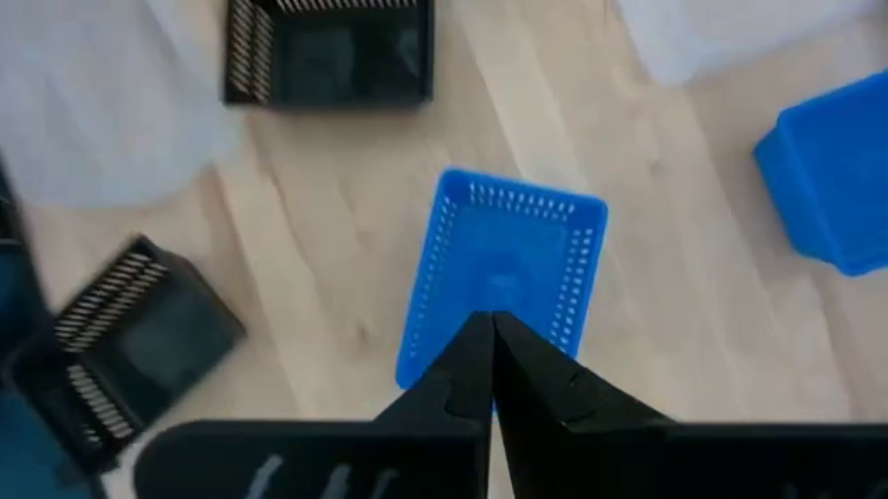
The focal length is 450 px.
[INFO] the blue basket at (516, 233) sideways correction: Right: 4.4 centimetres.
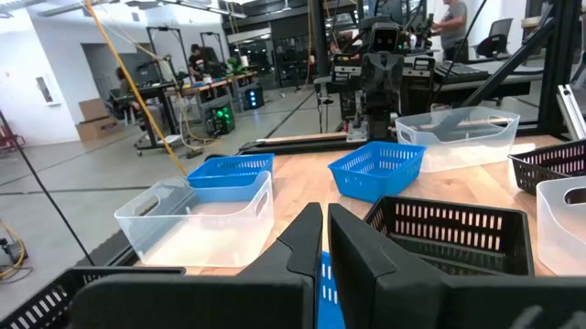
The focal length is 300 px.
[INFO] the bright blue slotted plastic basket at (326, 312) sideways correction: Right: 1.8 centimetres.
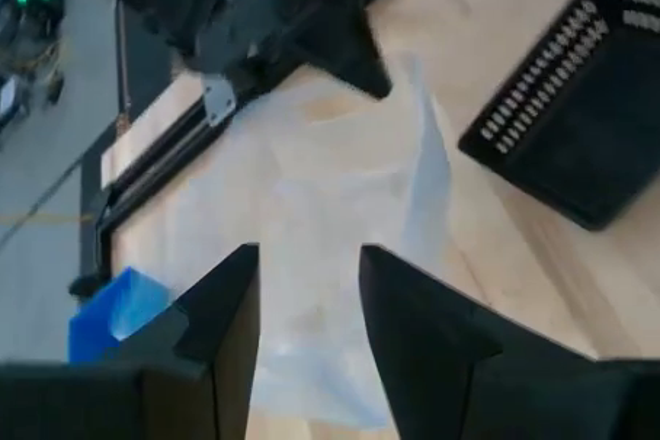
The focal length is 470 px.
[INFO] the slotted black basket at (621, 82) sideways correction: Right: 23.1 centimetres.
